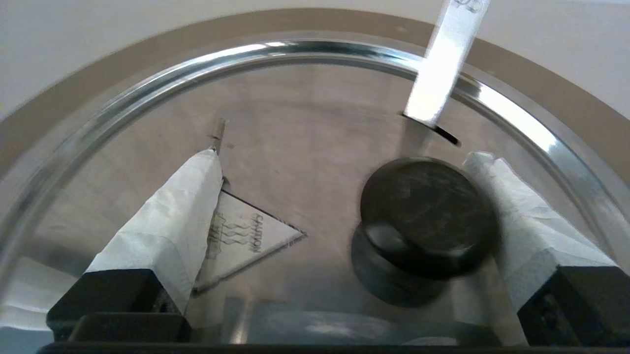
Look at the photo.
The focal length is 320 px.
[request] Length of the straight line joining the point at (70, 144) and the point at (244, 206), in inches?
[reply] approximately 3.0in
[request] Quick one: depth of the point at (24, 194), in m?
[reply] approximately 0.118m
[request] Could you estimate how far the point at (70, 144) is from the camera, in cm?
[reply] approximately 13.1cm
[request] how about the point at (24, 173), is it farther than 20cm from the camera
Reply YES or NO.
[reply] NO
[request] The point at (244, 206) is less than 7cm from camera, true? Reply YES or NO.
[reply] NO
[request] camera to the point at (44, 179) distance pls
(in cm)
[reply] approximately 12.3cm
